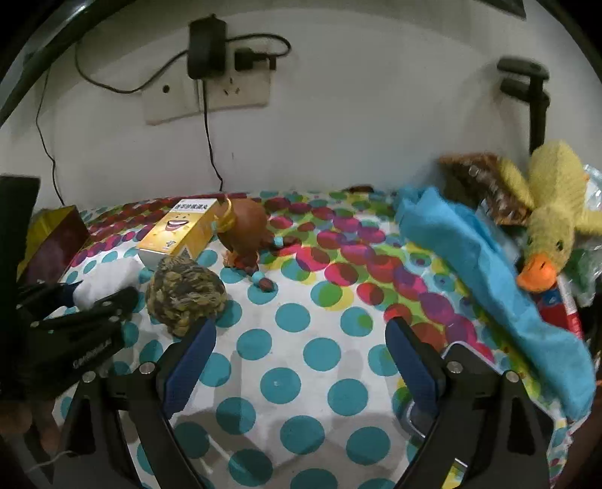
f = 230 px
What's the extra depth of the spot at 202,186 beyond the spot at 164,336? about 6.0 inches
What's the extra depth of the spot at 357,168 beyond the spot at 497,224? about 4.2 inches
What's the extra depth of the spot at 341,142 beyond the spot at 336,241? about 1.5 inches
